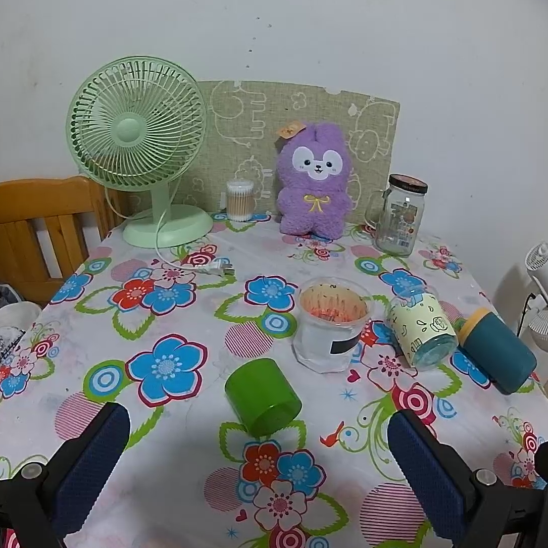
Q: Viewing this photo on a small screen that starts at the top and scrolls down, which of the green plastic cup at (262, 397) or the purple plush toy comes into view first?
A: the purple plush toy
Q: Suppose scene points in front of the lens get negative z values. Which object's z is the minimum of the two, the green plastic cup at (262, 397) or the green fan?
A: the green fan
Q: From the camera's view, the space between the green fan and the cotton swab jar lies on which side of the cotton swab jar, left or right?
A: left
Q: If a cover slid in from the right edge of the image, would the yellow-labelled cup at (423, 331) be hidden before or after the green fan?
A: before
Q: After a quarter turn clockwise of the image, which of the purple plush toy or the green plastic cup at (262, 397) lies closer to the right edge?
A: the purple plush toy
Q: Is the yellow-labelled cup at (423, 331) most distant from the right or left edge of the photo?
A: left
